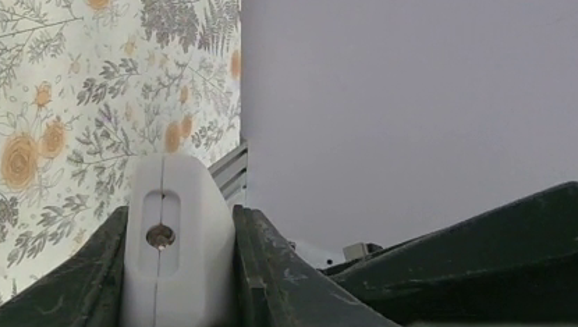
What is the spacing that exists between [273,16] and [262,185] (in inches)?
10.16

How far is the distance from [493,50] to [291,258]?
75.0 centimetres

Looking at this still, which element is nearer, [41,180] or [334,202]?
[41,180]

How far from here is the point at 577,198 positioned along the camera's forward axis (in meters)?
0.194

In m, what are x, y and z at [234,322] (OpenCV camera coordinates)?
(-0.010, 0.029, 0.110)

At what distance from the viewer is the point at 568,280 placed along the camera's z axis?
19.5 centimetres

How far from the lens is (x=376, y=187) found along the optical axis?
0.886 m

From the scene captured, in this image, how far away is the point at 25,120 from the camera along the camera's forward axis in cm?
41.4

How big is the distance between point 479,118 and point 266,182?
0.314 m

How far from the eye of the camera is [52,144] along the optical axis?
44.9 centimetres

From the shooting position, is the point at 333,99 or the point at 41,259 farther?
the point at 333,99

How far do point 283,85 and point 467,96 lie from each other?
24.8 centimetres

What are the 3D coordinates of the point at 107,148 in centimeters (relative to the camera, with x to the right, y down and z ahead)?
(-16.7, -1.4, 53.2)

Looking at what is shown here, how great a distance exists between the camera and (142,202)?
109 mm

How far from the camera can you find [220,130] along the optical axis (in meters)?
0.809

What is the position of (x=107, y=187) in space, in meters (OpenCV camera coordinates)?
(-0.169, 0.022, 0.540)

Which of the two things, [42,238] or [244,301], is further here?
[42,238]

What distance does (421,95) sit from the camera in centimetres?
83.4

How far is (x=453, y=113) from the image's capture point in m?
0.831

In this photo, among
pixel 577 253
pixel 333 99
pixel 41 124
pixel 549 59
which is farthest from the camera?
pixel 333 99

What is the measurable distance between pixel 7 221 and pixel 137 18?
24.1 cm

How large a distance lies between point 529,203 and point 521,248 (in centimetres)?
1.5

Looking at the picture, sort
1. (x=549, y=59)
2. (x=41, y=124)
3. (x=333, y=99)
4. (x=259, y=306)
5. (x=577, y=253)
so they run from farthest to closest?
1. (x=333, y=99)
2. (x=549, y=59)
3. (x=41, y=124)
4. (x=577, y=253)
5. (x=259, y=306)
